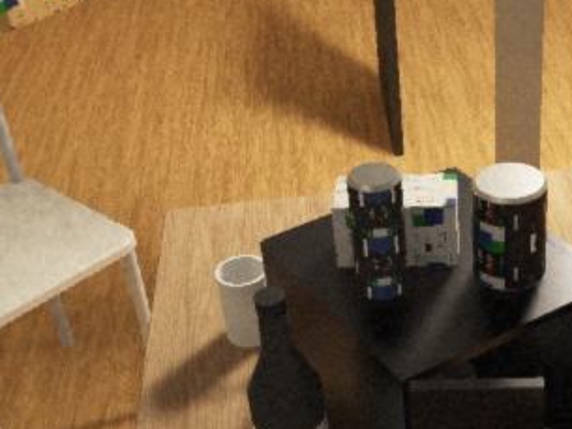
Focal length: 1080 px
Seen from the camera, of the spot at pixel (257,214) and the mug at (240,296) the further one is the spot at pixel (257,214).
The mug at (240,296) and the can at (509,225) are 47 cm apart.
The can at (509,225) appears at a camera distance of 102 cm.
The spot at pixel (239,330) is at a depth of 142 cm.
